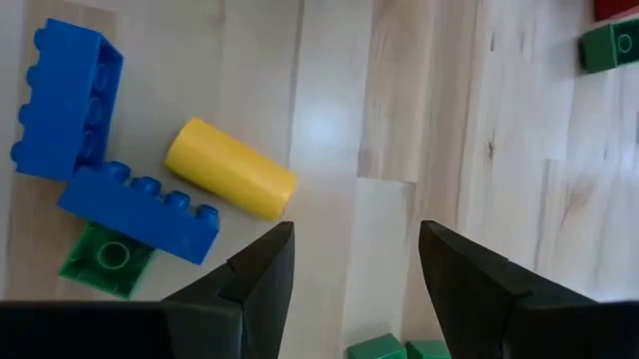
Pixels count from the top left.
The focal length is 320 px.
How far is the yellow cylinder at pixel (230, 168) to the green brick at pixel (105, 257)? Measure in mm. No need to be exact.
70
width of the yellow cylinder at pixel (230, 168)? Measure in mm. No need to be exact.
29
Guess the length of the yellow cylinder at pixel (230, 168). Measure in mm. No need to be exact.
61
How far does the camera sit from the yellow cylinder at pixel (230, 168)? Measure in mm. No need to be exact.
157
